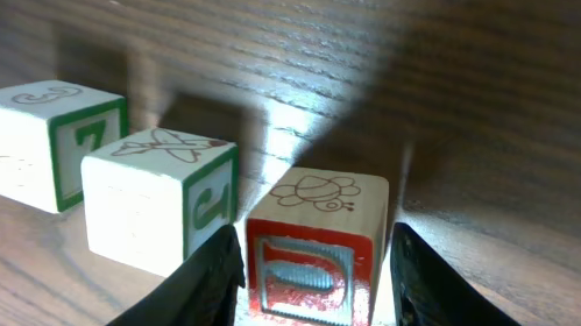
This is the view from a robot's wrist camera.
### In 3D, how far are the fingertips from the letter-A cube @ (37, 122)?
8.0 centimetres

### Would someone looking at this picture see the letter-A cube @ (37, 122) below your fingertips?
no

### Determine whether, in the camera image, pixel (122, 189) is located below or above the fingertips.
above

